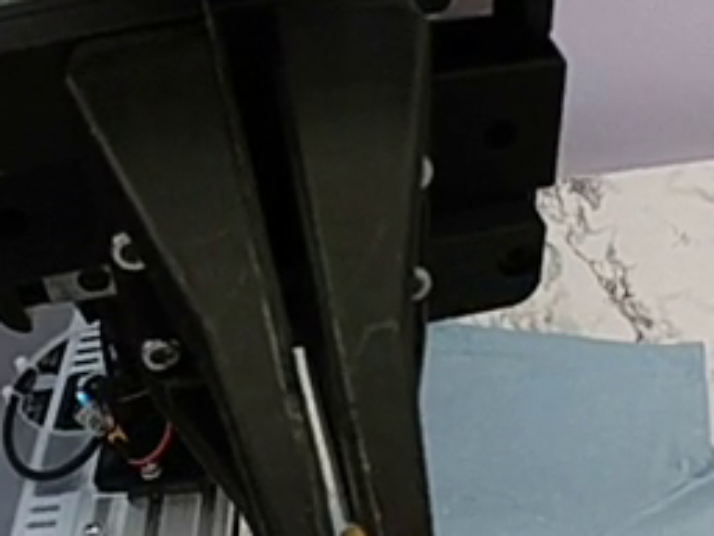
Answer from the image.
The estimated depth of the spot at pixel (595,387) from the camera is 50.4cm.
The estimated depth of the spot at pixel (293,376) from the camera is 9.9cm.
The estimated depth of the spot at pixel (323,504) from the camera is 9.4cm.
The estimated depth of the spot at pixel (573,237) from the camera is 61.7cm.
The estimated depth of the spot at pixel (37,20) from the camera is 12.1cm.
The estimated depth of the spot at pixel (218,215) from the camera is 10.4cm.
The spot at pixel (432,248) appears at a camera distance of 15.7cm.
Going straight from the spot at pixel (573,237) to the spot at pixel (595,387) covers 14.2cm.
